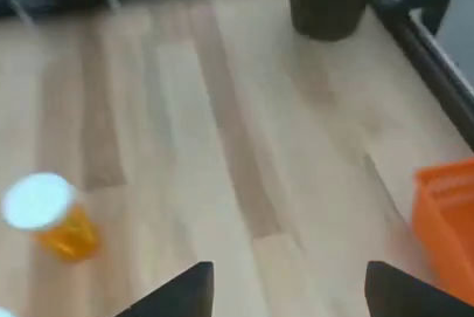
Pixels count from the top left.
Facing the lens head-on, would the white cap @ x=39, y=200 be off to your right or left? Right
If the camera wanted to lean toward the white cap @ x=39, y=200, which way would it lean, right or left? Left
